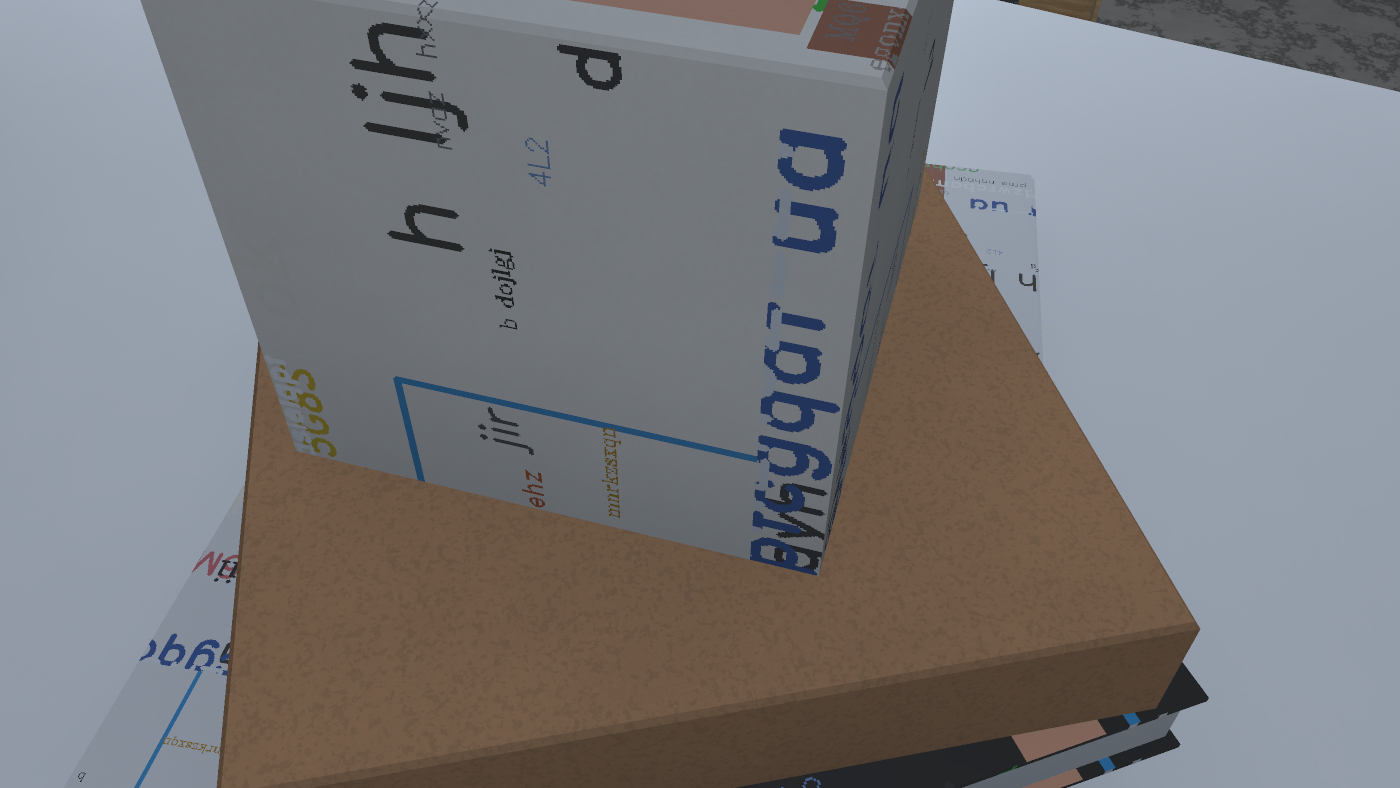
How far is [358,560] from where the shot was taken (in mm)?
165

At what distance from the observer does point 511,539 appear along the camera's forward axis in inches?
6.61

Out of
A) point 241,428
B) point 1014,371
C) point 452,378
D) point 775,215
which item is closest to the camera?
point 775,215

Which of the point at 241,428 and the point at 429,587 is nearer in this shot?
the point at 429,587

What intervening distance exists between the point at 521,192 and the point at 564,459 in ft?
0.145

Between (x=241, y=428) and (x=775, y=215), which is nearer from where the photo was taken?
(x=775, y=215)

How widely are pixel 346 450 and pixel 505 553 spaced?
0.099 ft

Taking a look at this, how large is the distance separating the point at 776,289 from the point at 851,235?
0.012 metres

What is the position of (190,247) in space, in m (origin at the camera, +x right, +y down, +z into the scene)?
(-0.131, -0.038, 0.299)

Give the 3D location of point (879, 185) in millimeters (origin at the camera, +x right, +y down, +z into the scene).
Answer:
(19, -22, 123)

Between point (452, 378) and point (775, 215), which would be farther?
point (452, 378)

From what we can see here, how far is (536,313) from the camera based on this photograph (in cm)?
14.3

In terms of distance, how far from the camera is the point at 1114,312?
285mm

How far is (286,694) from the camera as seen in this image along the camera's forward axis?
0.150 metres

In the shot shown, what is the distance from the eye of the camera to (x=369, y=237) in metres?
0.142

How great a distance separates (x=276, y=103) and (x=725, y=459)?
0.069 metres

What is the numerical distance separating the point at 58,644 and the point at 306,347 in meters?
0.100

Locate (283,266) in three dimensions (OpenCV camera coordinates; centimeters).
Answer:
(-5.4, -1.6, 15.0)

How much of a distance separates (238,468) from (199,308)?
0.057 metres

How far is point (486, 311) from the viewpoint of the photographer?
145mm

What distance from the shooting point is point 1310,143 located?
0.340 m

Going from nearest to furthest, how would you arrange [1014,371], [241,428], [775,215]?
[775,215] → [1014,371] → [241,428]

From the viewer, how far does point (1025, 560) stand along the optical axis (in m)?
0.166
